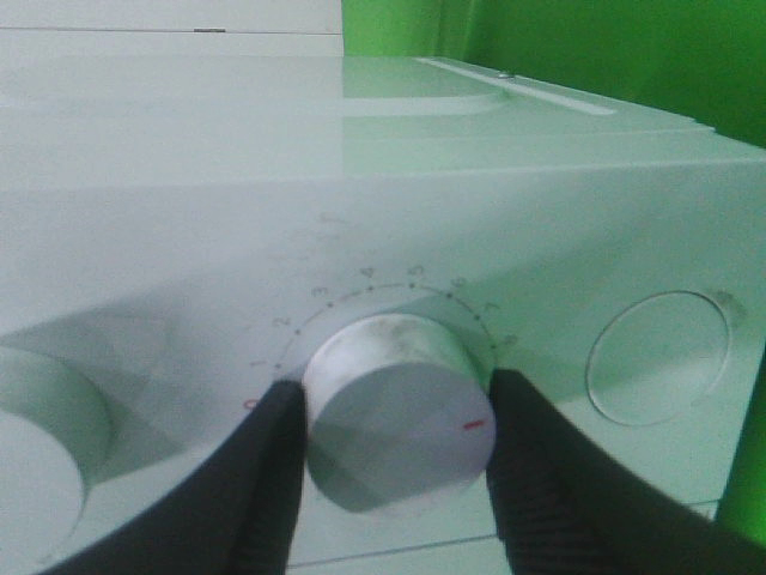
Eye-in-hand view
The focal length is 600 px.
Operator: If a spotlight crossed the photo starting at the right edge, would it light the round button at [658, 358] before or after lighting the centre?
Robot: before
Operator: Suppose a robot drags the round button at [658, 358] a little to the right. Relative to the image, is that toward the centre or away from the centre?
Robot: away from the centre
